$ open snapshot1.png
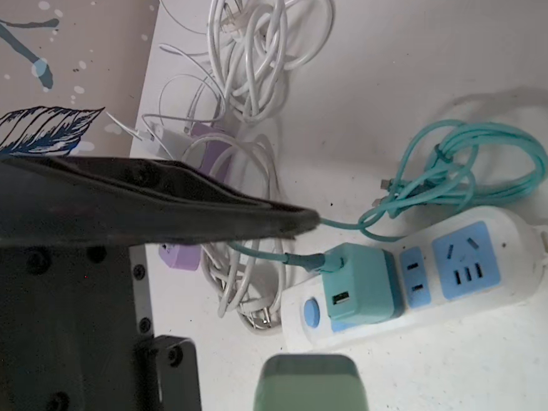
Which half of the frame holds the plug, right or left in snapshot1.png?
right
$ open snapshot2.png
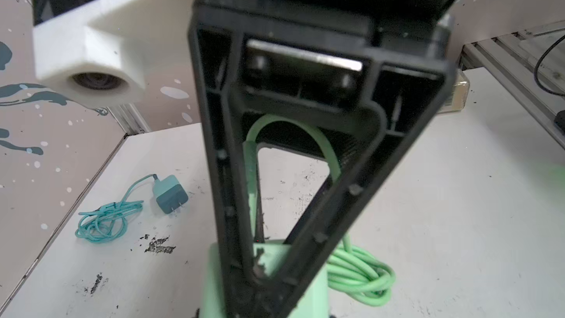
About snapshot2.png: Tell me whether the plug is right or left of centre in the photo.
left
